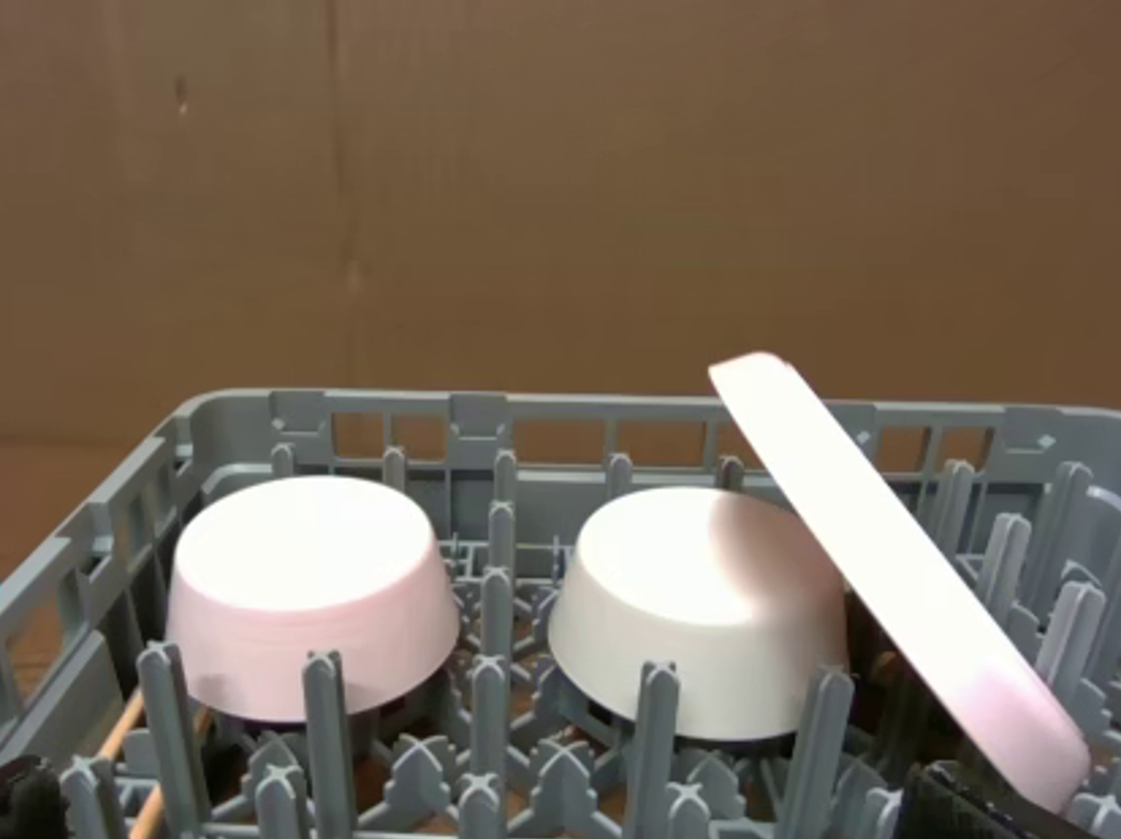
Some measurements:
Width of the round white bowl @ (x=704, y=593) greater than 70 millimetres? yes
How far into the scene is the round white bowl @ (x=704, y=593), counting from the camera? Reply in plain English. The round white bowl @ (x=704, y=593) appears at a camera distance of 30.8 centimetres.
